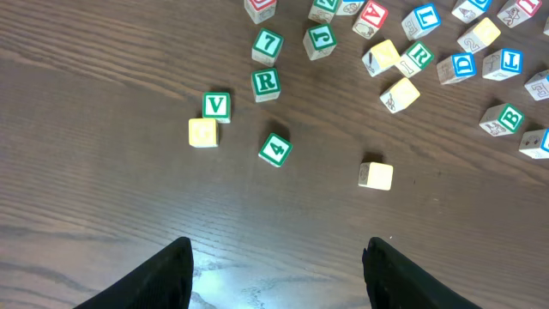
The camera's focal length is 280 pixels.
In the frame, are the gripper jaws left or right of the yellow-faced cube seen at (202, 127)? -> Right
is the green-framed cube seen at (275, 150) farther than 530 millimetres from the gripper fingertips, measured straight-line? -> No
